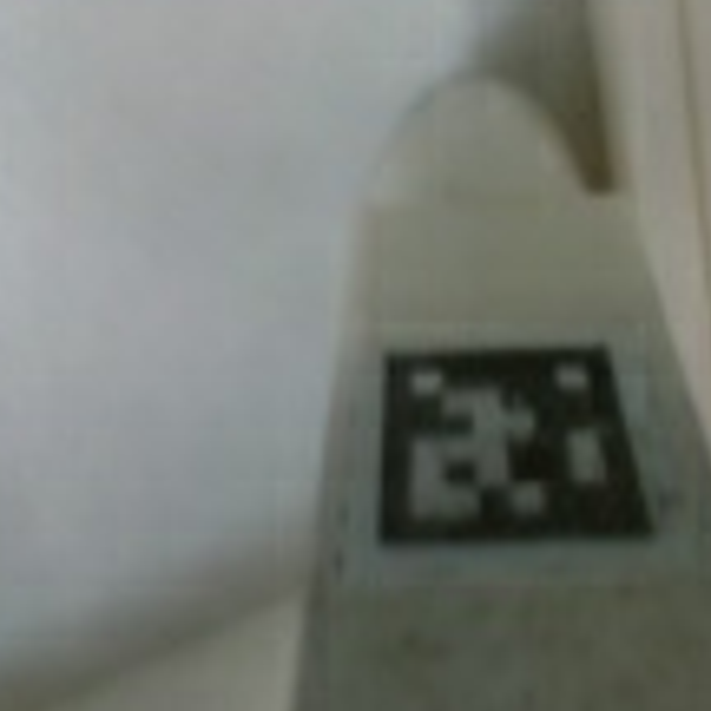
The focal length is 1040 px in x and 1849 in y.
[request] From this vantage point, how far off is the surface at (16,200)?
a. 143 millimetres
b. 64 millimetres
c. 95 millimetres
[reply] a.
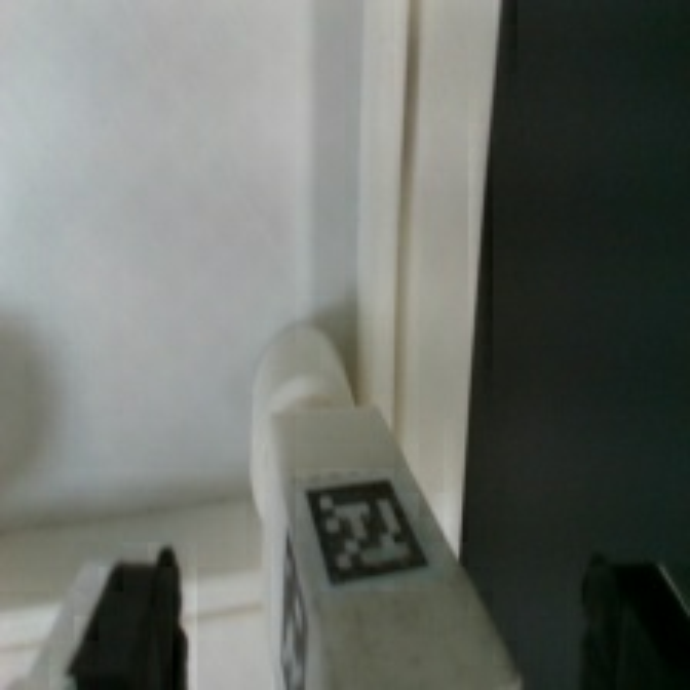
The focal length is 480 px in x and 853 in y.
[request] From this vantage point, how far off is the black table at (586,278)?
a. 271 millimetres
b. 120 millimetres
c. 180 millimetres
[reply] c.
